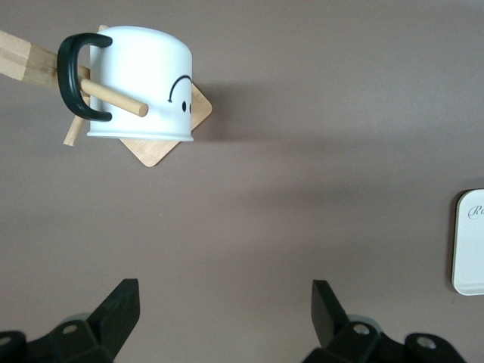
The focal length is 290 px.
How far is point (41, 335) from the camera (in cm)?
57.8
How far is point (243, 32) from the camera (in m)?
0.503
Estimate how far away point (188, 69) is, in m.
0.248
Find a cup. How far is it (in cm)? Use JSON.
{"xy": [144, 63], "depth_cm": 21.7}
